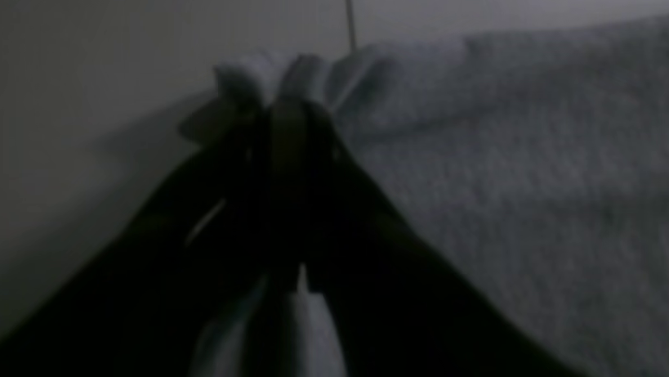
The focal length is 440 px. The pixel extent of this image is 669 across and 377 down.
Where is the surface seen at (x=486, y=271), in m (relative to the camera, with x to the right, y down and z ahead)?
(0.044, 0.024, 0.140)

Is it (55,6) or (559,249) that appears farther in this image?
(559,249)

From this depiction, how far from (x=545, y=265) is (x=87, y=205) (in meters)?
0.13

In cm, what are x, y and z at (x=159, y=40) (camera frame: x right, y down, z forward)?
(-4.4, -3.7, 10.4)

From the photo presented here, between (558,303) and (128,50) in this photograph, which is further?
(558,303)

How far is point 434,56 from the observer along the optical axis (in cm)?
13.0

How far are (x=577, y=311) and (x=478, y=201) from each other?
0.157 ft

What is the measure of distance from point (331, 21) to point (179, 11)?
0.131 ft

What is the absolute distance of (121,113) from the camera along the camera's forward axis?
10.2cm

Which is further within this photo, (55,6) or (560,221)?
(560,221)

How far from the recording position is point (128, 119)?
0.10m

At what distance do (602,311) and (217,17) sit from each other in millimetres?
144

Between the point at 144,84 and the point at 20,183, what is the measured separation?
37 mm

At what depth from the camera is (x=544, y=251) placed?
5.69 inches

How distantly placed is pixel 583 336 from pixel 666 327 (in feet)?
0.10

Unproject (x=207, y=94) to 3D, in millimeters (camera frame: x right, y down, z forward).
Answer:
(-32, -24, 108)

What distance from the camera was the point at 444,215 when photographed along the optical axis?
0.440 feet

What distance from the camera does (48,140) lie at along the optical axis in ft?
0.32

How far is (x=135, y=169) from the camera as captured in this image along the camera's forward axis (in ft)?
0.34

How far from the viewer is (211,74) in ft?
0.35

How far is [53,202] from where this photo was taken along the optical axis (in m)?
0.10
